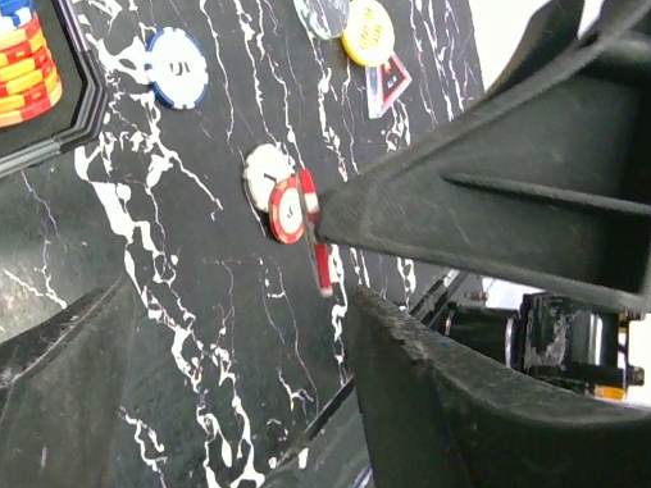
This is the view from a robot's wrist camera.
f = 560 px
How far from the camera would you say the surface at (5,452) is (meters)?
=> 0.071 m
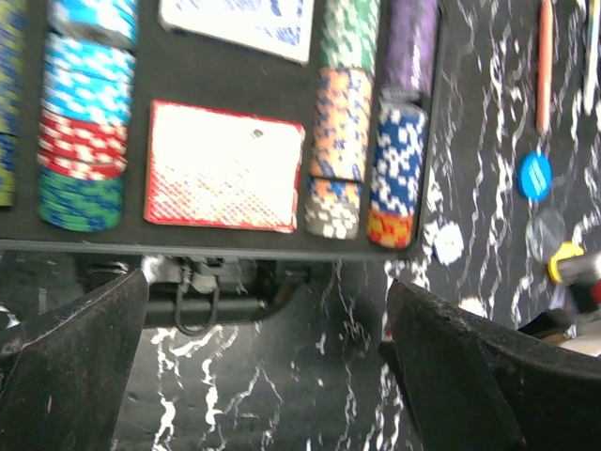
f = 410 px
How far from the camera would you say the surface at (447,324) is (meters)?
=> 0.099 m
